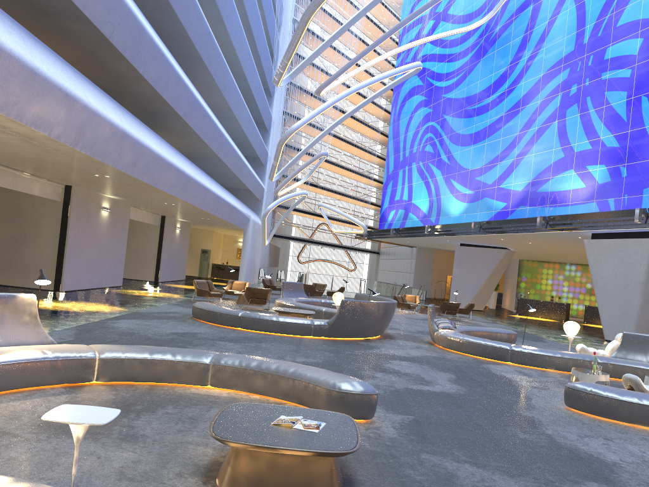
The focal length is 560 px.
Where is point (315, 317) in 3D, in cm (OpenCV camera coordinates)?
(-29, 171, 1754)

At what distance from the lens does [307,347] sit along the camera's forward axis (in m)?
11.6

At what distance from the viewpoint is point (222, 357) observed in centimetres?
717

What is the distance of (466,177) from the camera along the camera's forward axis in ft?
106

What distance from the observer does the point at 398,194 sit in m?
40.9

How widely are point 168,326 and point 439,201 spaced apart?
2540 cm

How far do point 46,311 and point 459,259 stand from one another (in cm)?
2731

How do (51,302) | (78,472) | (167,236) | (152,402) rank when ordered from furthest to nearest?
(167,236) → (51,302) → (152,402) → (78,472)

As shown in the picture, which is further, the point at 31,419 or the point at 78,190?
the point at 78,190

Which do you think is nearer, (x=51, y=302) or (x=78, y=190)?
(x=51, y=302)

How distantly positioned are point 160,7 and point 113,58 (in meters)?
3.33

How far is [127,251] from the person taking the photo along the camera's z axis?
28.9 m

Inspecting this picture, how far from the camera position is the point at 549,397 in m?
9.03

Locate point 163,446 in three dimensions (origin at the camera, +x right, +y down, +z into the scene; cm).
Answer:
(-140, 159, 488)

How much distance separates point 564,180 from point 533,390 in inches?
688

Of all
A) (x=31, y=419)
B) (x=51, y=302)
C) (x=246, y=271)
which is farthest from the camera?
(x=246, y=271)

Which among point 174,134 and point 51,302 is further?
point 174,134

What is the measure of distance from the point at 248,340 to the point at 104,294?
9.13m

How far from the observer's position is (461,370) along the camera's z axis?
10850 mm

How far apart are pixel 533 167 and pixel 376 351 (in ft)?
59.5

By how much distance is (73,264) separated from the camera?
18.7 meters

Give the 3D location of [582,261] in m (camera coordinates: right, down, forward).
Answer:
(16.42, -0.07, 35.79)

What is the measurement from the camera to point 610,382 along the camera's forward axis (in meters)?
11.3
